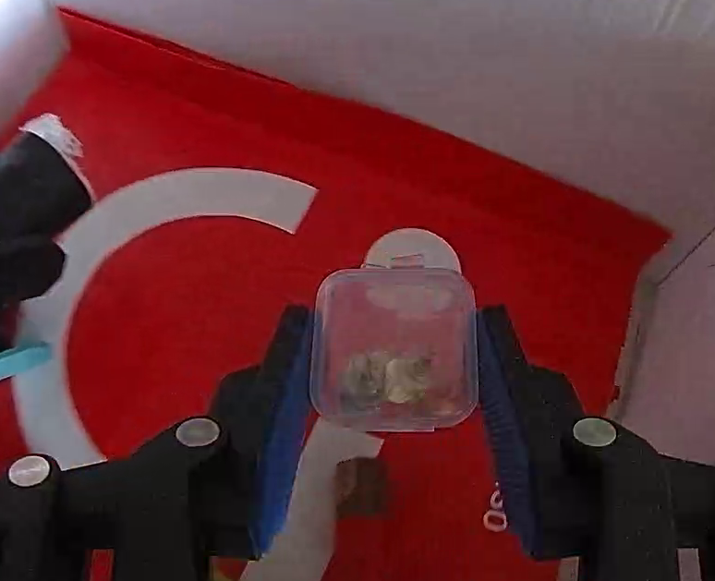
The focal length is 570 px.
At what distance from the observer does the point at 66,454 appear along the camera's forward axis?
160 mm

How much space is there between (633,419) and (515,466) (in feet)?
0.338

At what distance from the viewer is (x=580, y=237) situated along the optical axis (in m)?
0.188

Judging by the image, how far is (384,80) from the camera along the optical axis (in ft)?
0.564

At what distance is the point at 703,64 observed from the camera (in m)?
0.115

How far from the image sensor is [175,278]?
187mm

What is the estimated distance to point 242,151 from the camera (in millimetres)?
206

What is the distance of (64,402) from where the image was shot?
166 millimetres

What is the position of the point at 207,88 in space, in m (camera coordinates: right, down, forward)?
(-0.058, -0.075, 0.203)

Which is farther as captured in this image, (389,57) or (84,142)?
(84,142)

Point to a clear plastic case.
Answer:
(395, 352)

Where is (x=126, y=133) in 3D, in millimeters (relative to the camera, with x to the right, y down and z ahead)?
(-93, -59, 208)

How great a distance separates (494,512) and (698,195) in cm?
11.3

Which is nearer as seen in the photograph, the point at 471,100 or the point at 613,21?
the point at 613,21

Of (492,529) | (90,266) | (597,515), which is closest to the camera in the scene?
(597,515)

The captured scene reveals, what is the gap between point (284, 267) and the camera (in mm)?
190

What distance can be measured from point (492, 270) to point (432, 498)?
0.078m

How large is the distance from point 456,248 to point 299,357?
10.0cm
